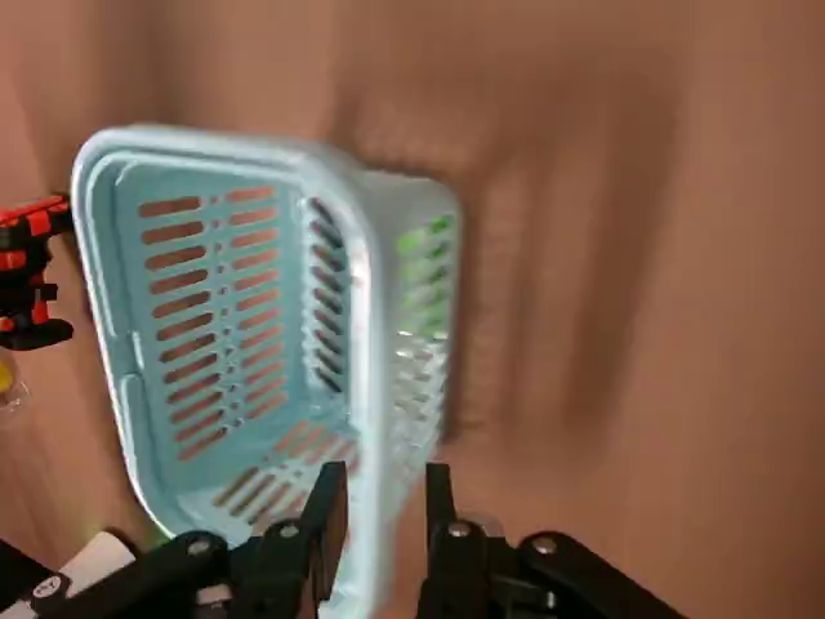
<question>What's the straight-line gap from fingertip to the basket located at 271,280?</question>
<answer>Approximately 33.9 cm.</answer>
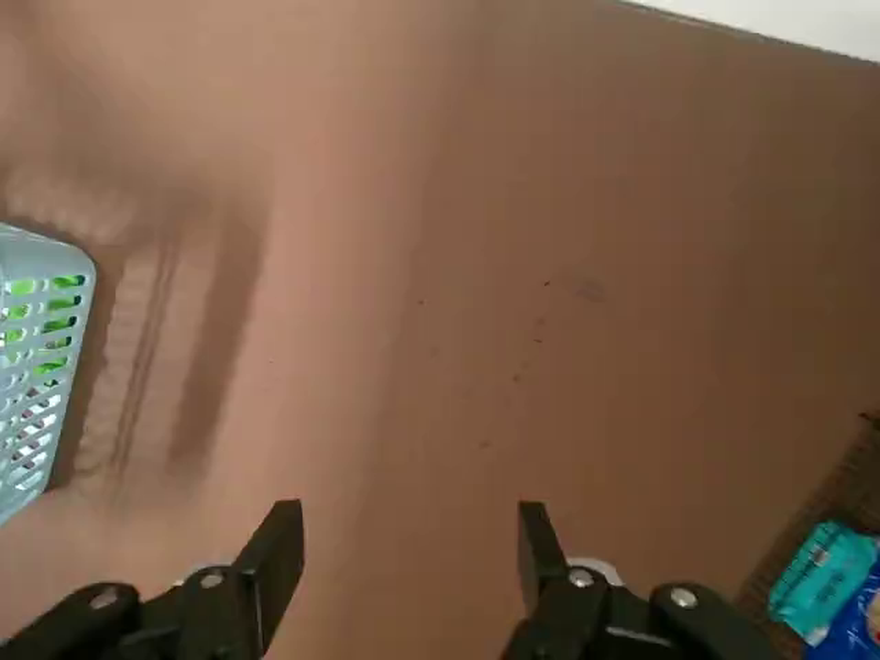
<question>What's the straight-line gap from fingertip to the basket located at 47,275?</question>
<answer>Approximately 40.1 cm.</answer>
